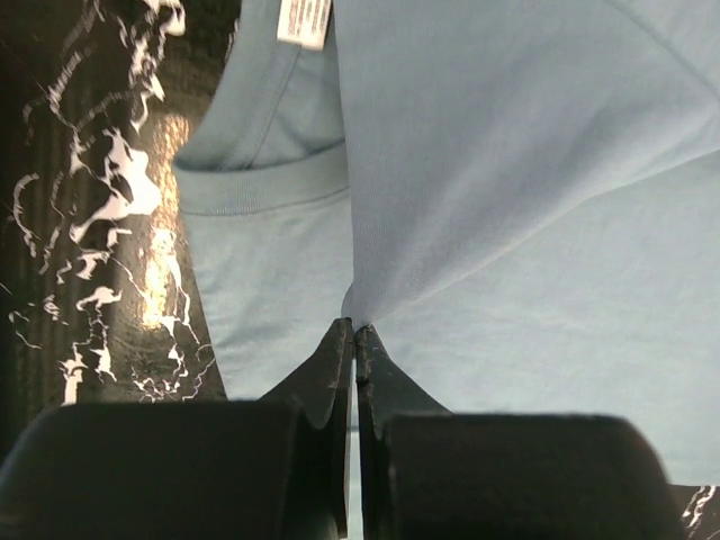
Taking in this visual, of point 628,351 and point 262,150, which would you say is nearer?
point 262,150

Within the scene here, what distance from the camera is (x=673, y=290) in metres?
0.287

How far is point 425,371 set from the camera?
0.278 meters

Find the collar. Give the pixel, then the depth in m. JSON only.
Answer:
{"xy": [264, 189], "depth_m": 0.215}

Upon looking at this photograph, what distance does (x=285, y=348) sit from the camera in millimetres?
254

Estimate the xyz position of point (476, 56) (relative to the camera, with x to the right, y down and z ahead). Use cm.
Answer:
(4.8, -9.0, 18.1)

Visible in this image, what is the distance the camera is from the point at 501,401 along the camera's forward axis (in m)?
0.298

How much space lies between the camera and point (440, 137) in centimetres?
18.1

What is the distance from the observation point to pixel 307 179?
21.8 cm

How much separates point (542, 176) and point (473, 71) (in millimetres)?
56

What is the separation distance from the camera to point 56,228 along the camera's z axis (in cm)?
20.8

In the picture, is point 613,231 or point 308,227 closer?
point 308,227

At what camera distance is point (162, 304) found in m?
0.232

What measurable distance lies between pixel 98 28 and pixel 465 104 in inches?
6.18

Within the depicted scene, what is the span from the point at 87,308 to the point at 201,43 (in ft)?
0.471

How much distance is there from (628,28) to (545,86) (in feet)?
0.142

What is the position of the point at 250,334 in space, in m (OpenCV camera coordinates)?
(-0.063, 0.034, 0.247)
